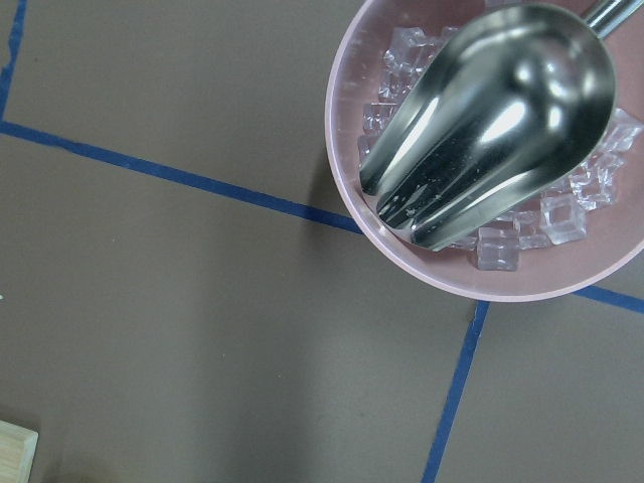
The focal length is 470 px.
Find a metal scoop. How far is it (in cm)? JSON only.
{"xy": [494, 121], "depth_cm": 26.6}
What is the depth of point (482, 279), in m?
0.286
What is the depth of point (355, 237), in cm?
35.5
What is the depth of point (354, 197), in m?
0.272
